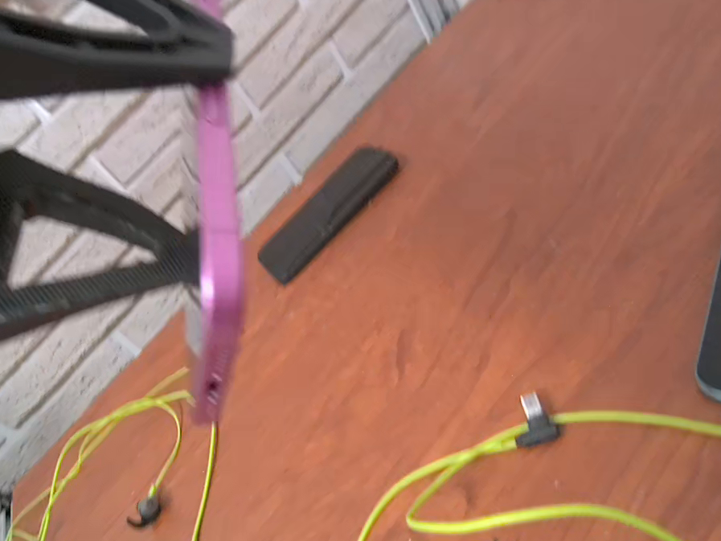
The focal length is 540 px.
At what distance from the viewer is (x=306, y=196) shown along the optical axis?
0.537 metres

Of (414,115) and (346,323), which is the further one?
(414,115)

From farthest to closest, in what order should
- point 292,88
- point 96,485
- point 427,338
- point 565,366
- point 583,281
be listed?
1. point 292,88
2. point 96,485
3. point 427,338
4. point 583,281
5. point 565,366

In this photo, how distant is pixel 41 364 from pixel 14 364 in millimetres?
24

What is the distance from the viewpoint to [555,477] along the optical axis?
9.60 inches

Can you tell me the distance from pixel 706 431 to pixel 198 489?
0.289 m

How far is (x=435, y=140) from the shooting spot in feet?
1.561

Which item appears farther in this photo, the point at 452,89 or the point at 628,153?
the point at 452,89

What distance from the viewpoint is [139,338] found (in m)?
0.581

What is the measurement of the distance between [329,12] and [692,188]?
0.438 m

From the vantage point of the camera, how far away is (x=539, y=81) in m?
0.448

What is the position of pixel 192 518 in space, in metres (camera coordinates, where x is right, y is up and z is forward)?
(-0.112, -0.152, 0.340)

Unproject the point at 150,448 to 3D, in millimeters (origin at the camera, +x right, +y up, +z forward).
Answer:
(-168, -132, 410)

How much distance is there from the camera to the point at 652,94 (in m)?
0.372

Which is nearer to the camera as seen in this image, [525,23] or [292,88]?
[525,23]

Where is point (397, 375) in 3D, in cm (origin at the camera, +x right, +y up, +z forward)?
(2.0, -6.0, 32.8)

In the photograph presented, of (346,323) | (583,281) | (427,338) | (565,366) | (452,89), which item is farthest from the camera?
(452,89)

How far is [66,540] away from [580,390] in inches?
15.08

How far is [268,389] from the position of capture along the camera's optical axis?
0.381 metres

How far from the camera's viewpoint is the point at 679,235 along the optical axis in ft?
0.960

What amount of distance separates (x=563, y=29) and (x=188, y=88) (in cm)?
43.2

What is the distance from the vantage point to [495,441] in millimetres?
266

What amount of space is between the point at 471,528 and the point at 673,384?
0.345 feet
